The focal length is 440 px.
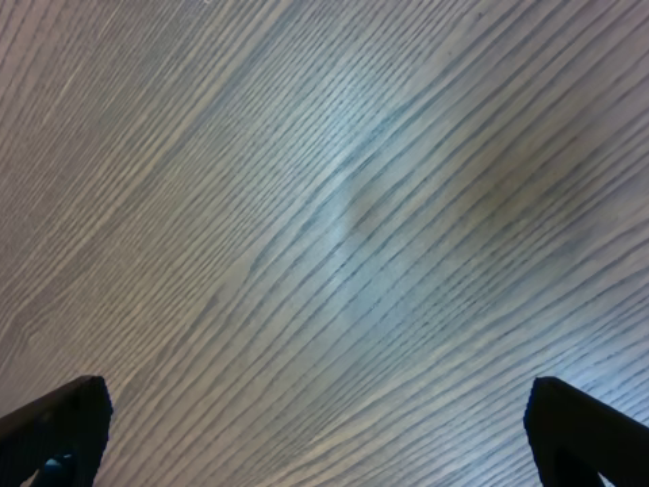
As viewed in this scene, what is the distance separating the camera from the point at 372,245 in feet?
0.874

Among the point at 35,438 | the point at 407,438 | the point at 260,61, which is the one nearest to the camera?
the point at 35,438

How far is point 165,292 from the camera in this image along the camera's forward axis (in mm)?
307

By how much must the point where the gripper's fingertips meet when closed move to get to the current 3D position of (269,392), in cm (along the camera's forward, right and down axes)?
(20.9, -3.5, 6.9)

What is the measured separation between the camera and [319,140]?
0.260 meters

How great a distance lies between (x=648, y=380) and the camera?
0.810 ft

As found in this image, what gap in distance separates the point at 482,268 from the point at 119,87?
10.06 inches

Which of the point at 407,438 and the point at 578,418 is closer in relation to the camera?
the point at 578,418

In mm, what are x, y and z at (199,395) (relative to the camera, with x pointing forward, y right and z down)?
(318, -92, 111)

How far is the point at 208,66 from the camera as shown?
267 millimetres

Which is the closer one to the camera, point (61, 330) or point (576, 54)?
point (576, 54)

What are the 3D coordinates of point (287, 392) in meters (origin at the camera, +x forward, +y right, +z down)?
(0.301, -0.026, 0.103)

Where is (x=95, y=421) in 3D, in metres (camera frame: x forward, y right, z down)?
(0.089, -0.048, 0.037)

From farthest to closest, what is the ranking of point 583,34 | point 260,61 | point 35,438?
point 260,61 > point 583,34 > point 35,438

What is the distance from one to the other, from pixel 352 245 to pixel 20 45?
0.266 metres

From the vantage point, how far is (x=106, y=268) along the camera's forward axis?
0.314 metres

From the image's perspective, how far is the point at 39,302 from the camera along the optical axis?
13.19 inches

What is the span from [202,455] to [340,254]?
0.193 meters

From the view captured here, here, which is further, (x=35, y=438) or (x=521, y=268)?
(x=521, y=268)

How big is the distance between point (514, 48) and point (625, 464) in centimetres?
21.6

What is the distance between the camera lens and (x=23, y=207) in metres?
0.320

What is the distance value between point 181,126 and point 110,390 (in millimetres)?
213

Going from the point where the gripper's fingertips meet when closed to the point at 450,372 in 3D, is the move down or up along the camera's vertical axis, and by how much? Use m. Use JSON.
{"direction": "down", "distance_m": 0.045}

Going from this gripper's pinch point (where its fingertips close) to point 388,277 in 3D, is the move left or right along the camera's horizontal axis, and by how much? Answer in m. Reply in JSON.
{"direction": "right", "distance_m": 0.042}

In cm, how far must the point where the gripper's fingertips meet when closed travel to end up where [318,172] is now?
18.6

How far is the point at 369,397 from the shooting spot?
0.287 m

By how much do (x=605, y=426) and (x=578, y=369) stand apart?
212 mm
